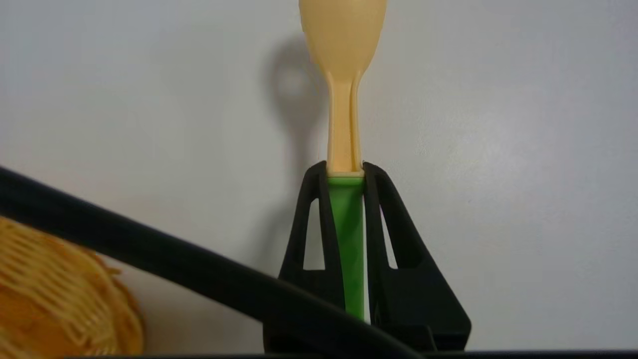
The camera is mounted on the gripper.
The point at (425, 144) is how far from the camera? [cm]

16.7

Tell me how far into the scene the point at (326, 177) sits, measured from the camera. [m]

0.138

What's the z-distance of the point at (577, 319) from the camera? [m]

0.148

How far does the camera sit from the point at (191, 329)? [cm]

16.1

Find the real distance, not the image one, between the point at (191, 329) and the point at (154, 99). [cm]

12.7

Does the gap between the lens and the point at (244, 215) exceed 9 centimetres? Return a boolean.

true

